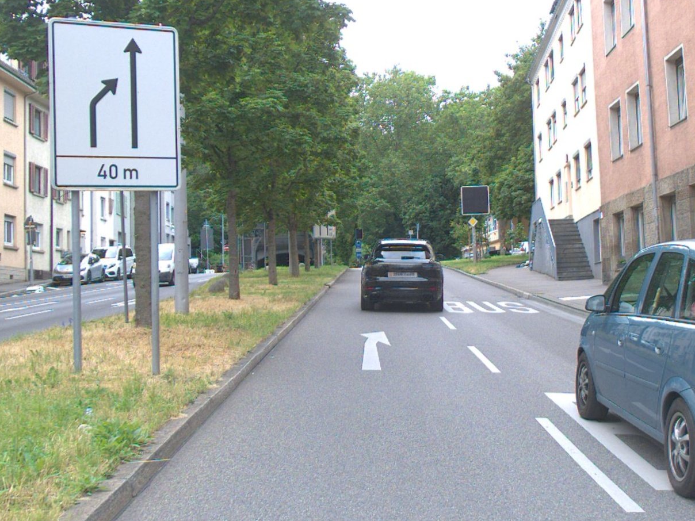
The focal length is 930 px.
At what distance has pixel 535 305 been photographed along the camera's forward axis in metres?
24.9

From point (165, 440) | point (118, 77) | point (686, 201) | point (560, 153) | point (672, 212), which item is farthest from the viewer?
point (560, 153)

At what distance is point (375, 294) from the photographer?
2104 centimetres

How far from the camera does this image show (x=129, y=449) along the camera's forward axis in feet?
20.1

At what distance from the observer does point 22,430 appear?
6.34 meters

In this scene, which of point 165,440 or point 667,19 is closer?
point 165,440

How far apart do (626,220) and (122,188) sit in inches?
725

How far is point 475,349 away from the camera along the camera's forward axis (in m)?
14.0

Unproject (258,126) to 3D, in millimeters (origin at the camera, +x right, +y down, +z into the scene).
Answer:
(-1961, -2832, 20614)

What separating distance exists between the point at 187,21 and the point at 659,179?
13.2m

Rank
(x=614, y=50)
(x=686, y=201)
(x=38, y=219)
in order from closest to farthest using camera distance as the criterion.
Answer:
(x=686, y=201) → (x=614, y=50) → (x=38, y=219)

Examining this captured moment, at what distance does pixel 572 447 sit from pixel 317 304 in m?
17.3

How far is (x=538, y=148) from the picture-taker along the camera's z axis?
49.0 m

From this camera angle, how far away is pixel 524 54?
56374mm

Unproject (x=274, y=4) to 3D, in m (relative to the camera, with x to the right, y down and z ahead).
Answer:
(-1.05, -3.50, 13.31)

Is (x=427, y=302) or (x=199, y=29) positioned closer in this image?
(x=199, y=29)

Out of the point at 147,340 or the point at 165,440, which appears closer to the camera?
the point at 165,440

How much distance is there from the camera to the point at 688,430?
5.91m

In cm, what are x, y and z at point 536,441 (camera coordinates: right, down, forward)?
(148, 136, 726)

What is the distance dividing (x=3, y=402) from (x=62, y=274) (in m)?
41.7

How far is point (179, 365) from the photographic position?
33.7ft

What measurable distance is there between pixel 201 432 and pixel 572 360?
262 inches

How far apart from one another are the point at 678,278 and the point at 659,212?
16.9 meters
